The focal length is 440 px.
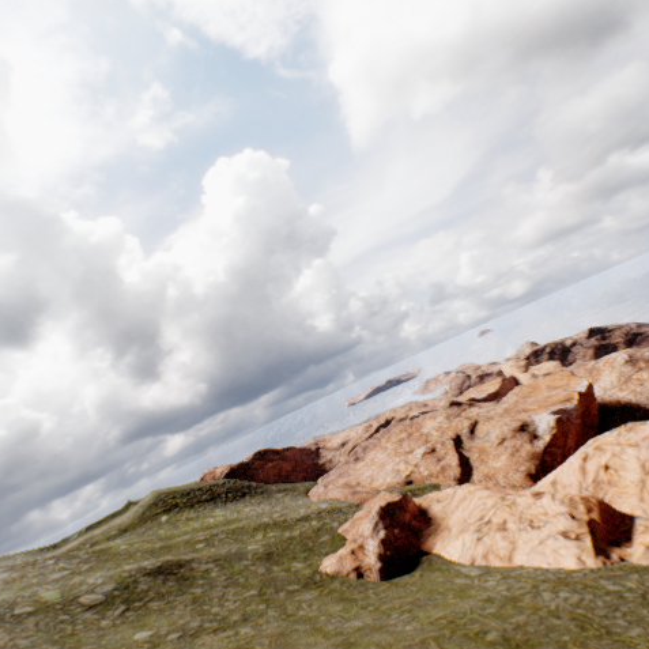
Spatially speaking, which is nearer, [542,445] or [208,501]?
[542,445]

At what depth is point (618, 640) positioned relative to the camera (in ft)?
48.0

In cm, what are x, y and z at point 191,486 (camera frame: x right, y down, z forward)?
(-2134, 2579, 6661)

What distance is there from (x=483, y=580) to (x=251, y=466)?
58.6 meters

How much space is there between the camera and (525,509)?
26600mm

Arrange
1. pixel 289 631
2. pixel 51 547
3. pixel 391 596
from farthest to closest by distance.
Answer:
pixel 51 547 → pixel 391 596 → pixel 289 631

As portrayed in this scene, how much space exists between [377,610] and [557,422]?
105ft

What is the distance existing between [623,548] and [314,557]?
17944 millimetres

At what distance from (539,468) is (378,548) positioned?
2240 cm

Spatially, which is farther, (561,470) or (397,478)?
(397,478)

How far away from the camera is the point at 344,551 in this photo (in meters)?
28.9

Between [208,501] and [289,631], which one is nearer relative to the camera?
[289,631]

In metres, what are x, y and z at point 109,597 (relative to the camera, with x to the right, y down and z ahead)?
(-12.15, 15.43, 23.28)

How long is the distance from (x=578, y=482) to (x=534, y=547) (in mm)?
8465

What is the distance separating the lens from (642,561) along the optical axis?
68.7 ft

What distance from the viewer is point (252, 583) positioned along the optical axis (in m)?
26.2

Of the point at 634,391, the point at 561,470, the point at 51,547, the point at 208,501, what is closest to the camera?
the point at 561,470

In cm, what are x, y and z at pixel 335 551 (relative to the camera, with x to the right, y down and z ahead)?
(54, 1638, 3134)

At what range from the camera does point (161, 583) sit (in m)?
25.7

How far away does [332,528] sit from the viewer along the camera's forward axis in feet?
121

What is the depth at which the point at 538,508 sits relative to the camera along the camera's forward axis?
85.3ft

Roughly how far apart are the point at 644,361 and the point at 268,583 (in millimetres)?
67869

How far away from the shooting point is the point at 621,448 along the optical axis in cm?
3011
